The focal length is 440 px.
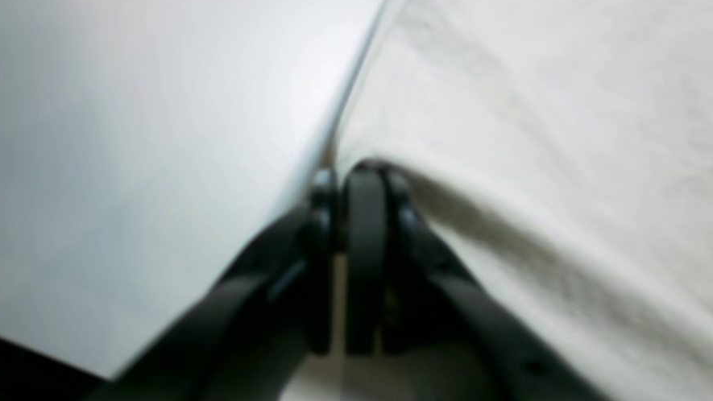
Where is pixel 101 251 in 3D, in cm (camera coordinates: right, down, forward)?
(-10.5, 2.1, 17.6)

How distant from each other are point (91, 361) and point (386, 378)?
12.3 centimetres

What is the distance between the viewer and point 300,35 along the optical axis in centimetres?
22.2

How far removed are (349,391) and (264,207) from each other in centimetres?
9.1

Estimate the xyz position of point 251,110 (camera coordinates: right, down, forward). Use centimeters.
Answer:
(-4.9, -4.2, 20.6)

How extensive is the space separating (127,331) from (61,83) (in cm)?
10.9

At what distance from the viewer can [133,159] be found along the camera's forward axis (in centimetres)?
18.7

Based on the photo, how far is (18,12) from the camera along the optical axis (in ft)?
0.62

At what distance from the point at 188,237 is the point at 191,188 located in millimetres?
22

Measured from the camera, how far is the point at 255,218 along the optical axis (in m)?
0.20

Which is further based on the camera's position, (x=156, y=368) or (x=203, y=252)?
(x=203, y=252)

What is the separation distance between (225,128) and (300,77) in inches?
1.75

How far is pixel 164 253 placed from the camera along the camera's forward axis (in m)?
0.18

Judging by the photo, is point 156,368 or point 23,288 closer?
point 156,368

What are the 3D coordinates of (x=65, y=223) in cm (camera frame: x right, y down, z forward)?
(-11.8, 0.9, 17.5)

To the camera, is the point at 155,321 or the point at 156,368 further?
the point at 155,321

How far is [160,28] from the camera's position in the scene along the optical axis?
0.668 ft

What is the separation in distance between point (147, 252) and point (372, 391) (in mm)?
116

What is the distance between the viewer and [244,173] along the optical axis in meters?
0.20

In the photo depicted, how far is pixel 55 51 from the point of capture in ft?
0.62

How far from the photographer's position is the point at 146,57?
0.20 m
